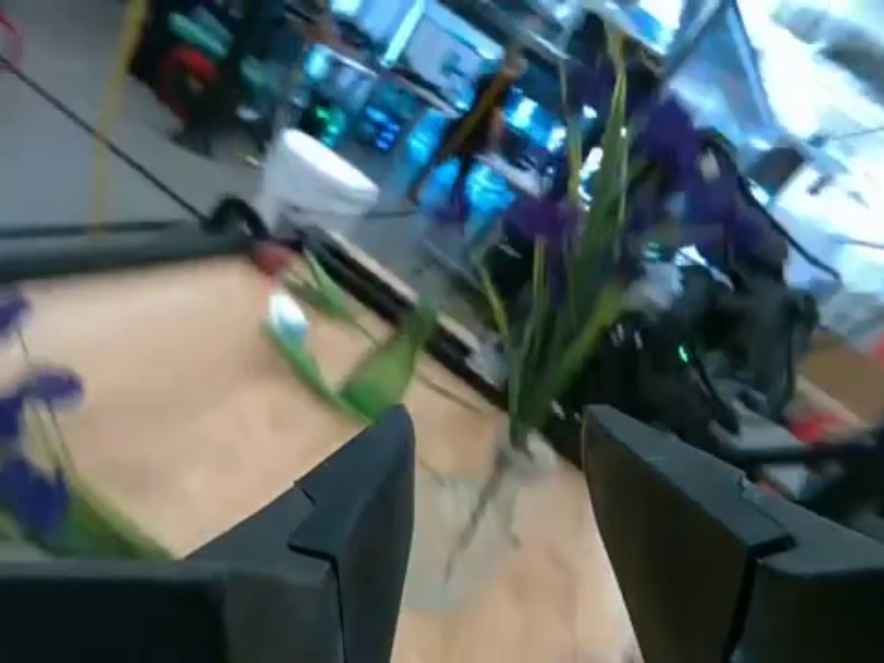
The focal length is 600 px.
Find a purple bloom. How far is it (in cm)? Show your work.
Position in the image: (32, 494)
Edge pixels: (2, 465), (63, 518)
Span in pixels = √((63 − 2)² + (518 − 465)²) = 81 px
Actual span ≈ 3.6 cm
Distance from the camera = focal length × actual span ÷ span in pixels = 600 × 3.6 ÷ 81 = 26.7 cm
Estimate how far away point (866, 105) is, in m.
3.685
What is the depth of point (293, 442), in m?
0.457
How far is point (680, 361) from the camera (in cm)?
52.6
